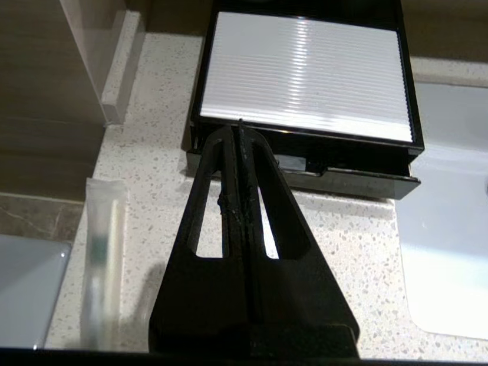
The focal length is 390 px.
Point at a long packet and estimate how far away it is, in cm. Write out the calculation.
Position in the image: (103, 260)
Edge pixels: (84, 263), (122, 265)
Apparent size = sqrt((122 - 84)^2 + (265 - 263)^2) = 38 px
Actual size: about 3.4 cm
Depth = focal length * actual size / apparent size = 390 * 3.4 / 38 = 34.9 cm
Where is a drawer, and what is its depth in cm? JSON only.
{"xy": [332, 177], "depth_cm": 35.2}
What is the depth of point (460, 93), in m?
0.488
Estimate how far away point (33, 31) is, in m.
0.313
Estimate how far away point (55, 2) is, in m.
0.283
